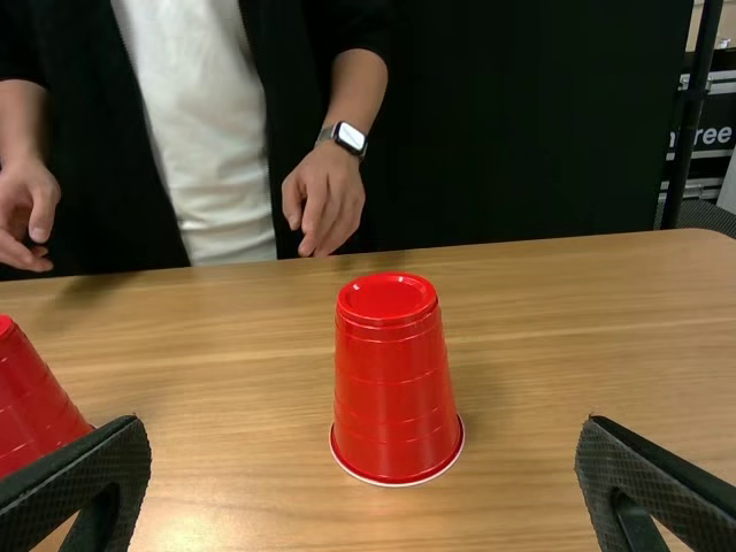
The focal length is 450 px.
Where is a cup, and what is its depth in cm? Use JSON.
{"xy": [397, 436], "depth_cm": 26.4}
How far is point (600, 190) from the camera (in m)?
0.842
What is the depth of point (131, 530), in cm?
8.9
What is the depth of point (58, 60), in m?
0.542
